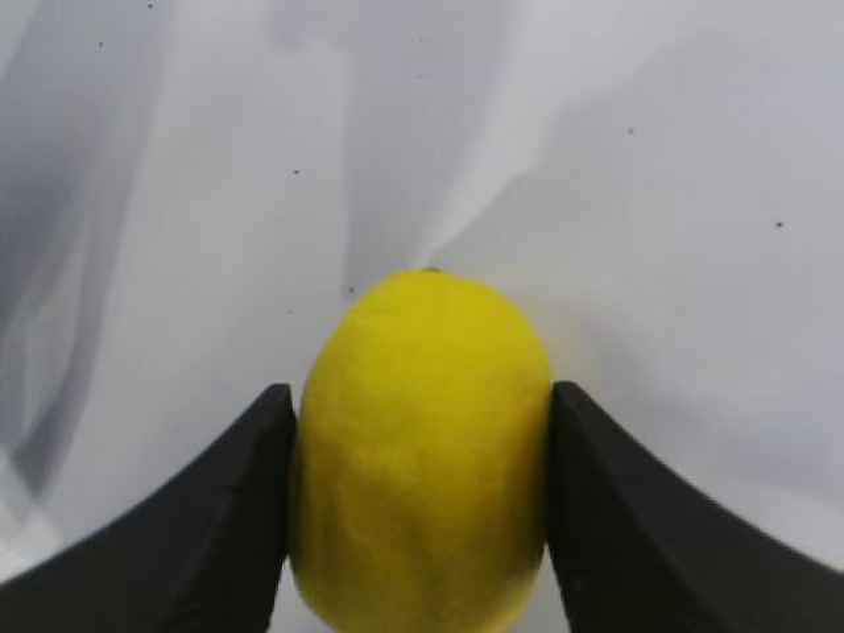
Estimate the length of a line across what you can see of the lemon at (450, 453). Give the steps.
Physical span ≈ 4.2 cm
Endpoints: (296, 447), (547, 457)
Span in pixels = √((547 − 296)² + (457 − 447)²) = 251 px
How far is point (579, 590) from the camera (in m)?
0.097
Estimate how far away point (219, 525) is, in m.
0.075
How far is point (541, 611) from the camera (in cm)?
13.0
